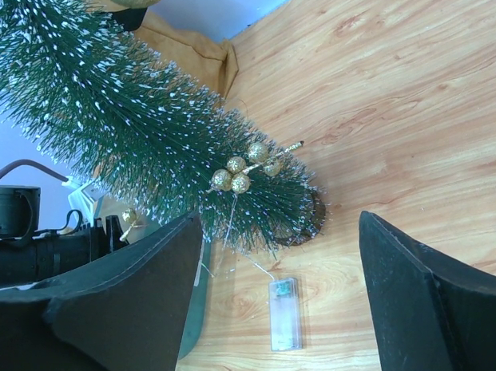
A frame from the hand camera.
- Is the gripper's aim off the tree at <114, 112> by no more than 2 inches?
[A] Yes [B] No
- B
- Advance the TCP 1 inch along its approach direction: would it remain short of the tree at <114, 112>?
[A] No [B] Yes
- B
